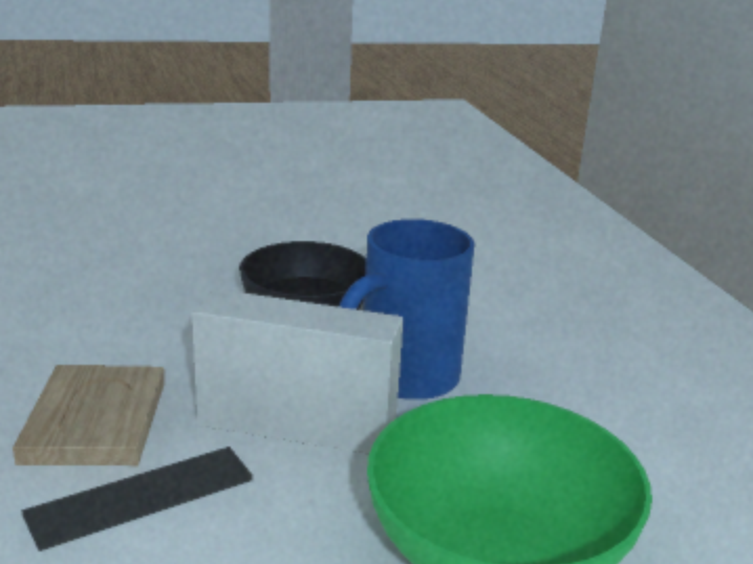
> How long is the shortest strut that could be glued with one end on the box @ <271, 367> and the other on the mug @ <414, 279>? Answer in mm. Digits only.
5
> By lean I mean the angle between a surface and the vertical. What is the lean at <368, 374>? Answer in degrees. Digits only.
0
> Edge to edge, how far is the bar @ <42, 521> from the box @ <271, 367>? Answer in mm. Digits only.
18
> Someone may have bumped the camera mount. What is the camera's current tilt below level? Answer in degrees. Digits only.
26
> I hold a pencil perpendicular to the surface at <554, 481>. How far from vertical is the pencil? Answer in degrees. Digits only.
44
